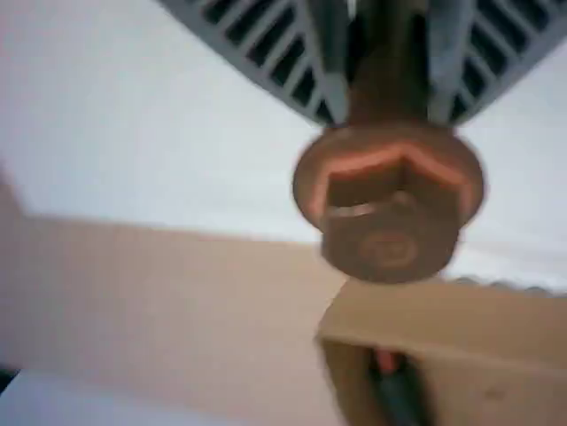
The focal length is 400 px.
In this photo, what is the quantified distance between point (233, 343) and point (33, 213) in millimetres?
156

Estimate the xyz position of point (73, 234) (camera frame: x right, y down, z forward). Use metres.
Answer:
(-0.131, 0.018, 0.265)

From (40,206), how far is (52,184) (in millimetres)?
20

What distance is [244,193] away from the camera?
0.343 metres

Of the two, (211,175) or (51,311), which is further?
(211,175)

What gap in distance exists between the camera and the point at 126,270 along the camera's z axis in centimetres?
26.9

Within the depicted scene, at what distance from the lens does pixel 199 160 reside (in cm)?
33.7

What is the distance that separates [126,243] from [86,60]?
15.6cm

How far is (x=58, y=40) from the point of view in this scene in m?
0.317

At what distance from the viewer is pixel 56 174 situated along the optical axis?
281 mm

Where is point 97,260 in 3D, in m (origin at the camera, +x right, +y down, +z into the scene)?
(-0.115, 0.034, 0.264)

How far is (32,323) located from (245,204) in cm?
17.6

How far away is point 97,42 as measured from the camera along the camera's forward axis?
0.317m

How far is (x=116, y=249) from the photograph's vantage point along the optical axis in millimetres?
274

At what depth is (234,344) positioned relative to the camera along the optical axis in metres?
0.279

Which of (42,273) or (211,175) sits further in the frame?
(211,175)

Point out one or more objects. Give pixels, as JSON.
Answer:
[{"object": "copper-coloured bolt", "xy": [390, 204]}]
